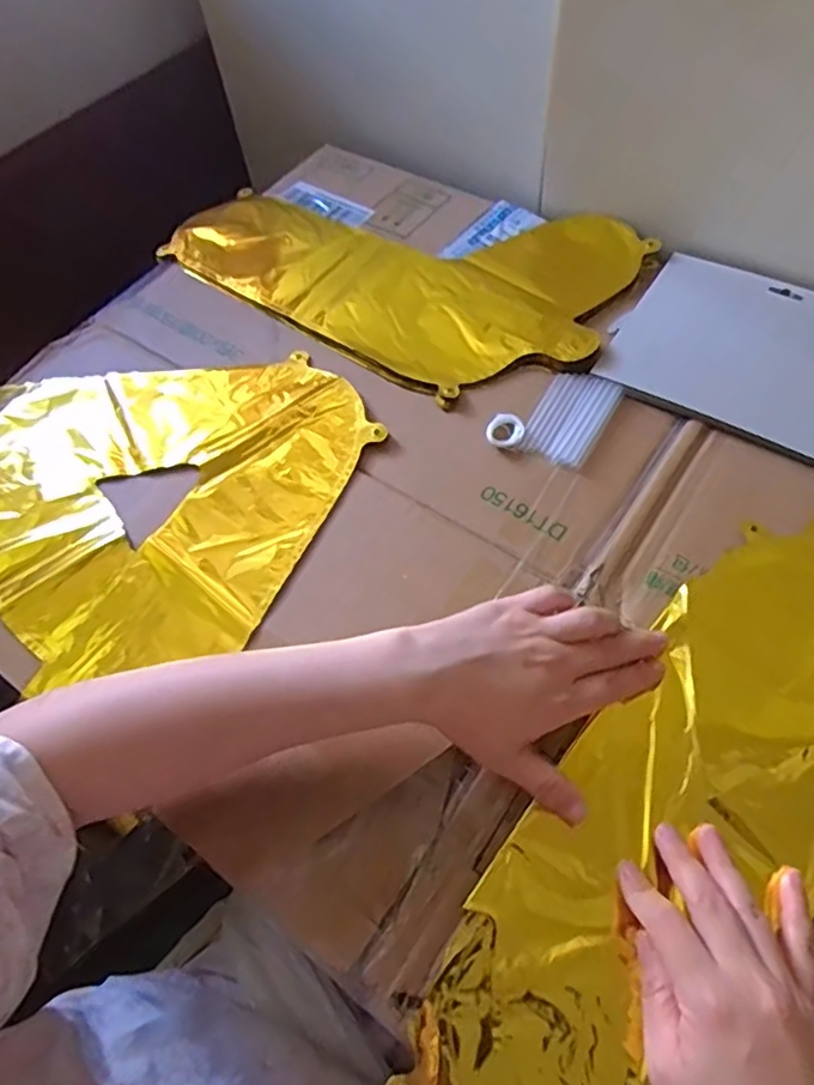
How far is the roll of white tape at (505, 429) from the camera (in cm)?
49.1
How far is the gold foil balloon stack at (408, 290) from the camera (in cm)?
59.7
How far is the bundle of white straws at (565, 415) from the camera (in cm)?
49.9
